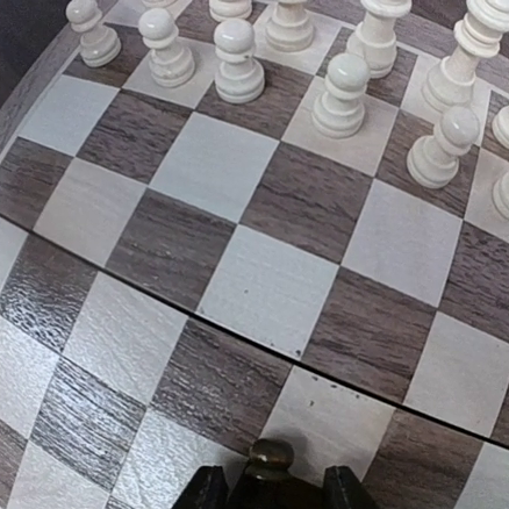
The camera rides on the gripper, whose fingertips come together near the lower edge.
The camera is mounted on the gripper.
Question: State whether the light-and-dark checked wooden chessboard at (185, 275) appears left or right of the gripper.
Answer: left

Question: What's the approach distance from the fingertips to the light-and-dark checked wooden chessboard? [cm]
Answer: about 3.5 cm

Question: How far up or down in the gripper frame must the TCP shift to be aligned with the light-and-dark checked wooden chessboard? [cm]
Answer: up: 4.4 cm

